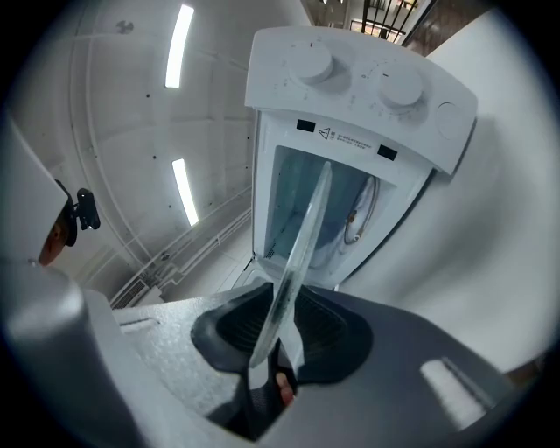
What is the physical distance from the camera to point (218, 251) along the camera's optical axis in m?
3.16

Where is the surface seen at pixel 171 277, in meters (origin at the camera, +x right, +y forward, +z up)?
(-2.145, 1.931, -1.088)

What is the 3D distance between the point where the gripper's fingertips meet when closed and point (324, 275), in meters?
0.27

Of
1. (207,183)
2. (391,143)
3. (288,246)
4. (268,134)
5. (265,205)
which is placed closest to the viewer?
(391,143)

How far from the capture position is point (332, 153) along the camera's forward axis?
136mm

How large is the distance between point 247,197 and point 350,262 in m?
4.69

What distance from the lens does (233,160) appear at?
3578mm

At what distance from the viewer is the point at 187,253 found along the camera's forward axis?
2.56 metres

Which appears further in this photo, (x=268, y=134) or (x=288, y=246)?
(x=288, y=246)

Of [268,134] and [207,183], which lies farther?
[207,183]

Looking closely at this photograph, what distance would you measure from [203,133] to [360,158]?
3397mm

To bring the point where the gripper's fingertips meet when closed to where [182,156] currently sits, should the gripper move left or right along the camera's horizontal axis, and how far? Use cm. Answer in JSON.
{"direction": "left", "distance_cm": 203.0}

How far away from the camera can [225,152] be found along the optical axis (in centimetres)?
317.6

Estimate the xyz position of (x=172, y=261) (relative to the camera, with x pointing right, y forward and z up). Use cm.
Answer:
(-237.6, 225.8, -86.8)

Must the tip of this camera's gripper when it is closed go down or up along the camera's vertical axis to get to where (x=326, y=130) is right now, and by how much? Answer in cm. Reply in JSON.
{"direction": "up", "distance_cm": 14.9}

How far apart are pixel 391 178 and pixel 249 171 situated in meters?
5.00

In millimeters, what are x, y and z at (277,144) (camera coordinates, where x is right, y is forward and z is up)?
(-8, 152, 96)

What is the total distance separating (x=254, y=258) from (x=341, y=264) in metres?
0.22

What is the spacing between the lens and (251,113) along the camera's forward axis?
3287mm

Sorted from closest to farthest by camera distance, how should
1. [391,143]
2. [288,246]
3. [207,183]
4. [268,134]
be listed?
1. [391,143]
2. [268,134]
3. [288,246]
4. [207,183]

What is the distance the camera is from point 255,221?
0.828 ft

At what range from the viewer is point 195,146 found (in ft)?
7.48

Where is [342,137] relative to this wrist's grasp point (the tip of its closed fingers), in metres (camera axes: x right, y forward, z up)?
(0.069, 0.013, 0.141)

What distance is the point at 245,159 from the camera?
160.92 inches

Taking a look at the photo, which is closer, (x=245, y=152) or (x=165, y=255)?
(x=165, y=255)

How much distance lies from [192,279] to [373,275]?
341.1 cm

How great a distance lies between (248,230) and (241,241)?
44.3 centimetres
